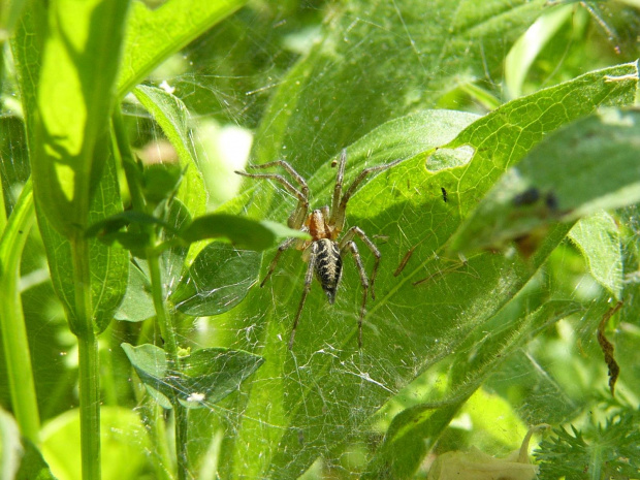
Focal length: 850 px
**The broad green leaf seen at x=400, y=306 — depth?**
4.0 in

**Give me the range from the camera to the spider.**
5.0 in

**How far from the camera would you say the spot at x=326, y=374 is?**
4.1 in

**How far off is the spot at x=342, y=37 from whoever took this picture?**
4.9 in

